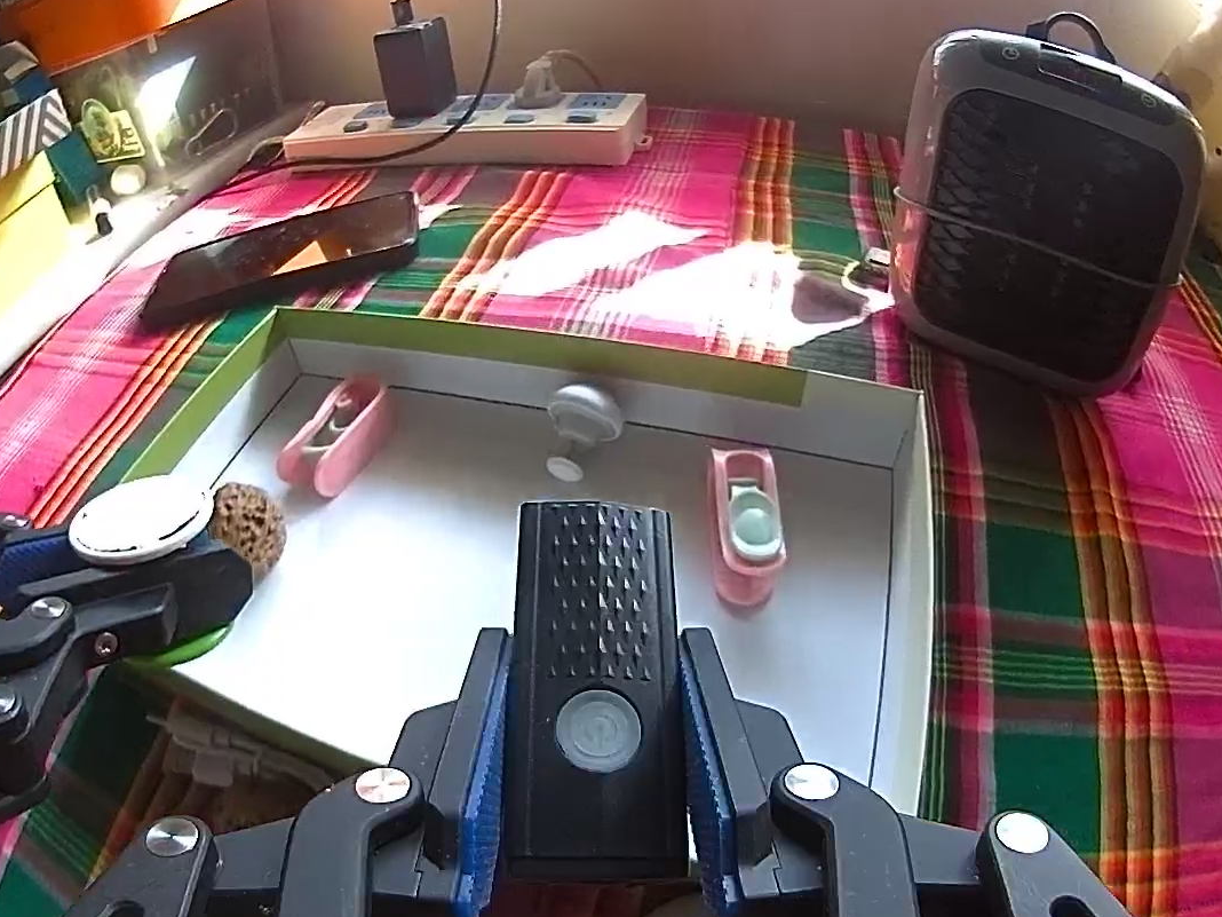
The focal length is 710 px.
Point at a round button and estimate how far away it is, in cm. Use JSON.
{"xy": [600, 729], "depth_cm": 10.0}
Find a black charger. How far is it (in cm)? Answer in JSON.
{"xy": [414, 68], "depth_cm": 39.7}
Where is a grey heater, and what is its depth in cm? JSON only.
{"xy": [1050, 210], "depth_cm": 19.4}
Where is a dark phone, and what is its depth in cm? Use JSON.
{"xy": [284, 255], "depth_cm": 33.3}
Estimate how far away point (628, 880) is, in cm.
9.1
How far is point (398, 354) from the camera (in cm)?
25.1
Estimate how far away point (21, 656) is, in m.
0.08
